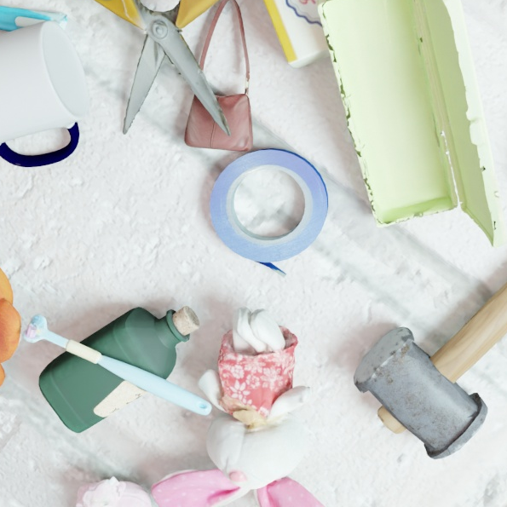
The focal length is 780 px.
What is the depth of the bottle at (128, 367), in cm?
63.7
